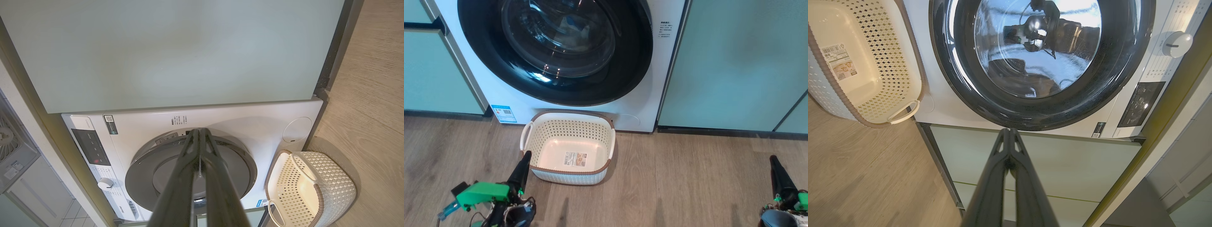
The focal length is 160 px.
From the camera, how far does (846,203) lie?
393 mm

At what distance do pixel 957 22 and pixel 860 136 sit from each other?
424 mm

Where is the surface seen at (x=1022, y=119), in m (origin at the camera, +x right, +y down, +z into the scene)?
(0.039, 0.028, 0.459)

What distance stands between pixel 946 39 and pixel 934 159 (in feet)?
2.148

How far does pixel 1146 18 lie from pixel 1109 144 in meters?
0.375

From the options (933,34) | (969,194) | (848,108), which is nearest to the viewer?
(848,108)

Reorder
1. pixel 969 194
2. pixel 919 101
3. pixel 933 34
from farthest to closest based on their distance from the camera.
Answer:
pixel 969 194
pixel 919 101
pixel 933 34

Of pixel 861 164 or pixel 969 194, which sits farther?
pixel 969 194

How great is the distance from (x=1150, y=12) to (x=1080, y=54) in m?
0.146

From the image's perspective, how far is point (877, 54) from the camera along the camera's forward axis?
1.420ft

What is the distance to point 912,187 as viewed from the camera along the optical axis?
655 millimetres

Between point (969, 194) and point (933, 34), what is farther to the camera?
point (969, 194)

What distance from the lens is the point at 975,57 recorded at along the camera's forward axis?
1.348ft

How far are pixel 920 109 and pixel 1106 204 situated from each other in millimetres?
909

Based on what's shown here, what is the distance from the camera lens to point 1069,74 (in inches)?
15.97

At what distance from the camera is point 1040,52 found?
397 millimetres

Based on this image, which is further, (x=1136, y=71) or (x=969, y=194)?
(x=969, y=194)

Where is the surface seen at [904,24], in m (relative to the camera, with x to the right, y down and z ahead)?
(-0.274, -0.225, 0.390)

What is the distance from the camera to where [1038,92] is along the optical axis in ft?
1.452

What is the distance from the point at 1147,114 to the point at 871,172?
86.7 cm

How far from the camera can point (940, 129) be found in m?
0.614

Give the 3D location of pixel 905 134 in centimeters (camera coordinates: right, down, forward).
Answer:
(-40.8, 9.7, 59.5)

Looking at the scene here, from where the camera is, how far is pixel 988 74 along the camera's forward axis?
434mm
